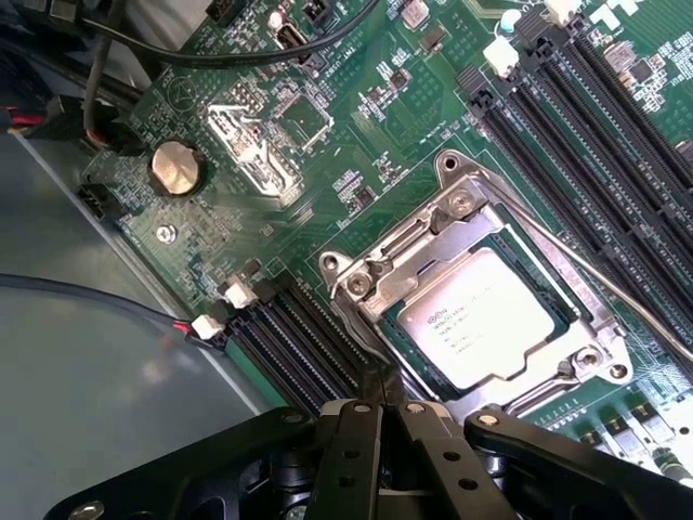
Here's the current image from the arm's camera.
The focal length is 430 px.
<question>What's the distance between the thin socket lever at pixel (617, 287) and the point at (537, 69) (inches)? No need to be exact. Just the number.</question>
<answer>3</answer>
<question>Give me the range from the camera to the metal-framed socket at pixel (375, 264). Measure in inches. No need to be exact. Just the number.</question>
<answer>6</answer>
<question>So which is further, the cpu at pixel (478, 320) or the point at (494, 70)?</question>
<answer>cpu at pixel (478, 320)</answer>
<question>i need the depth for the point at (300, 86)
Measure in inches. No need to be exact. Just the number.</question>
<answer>6</answer>
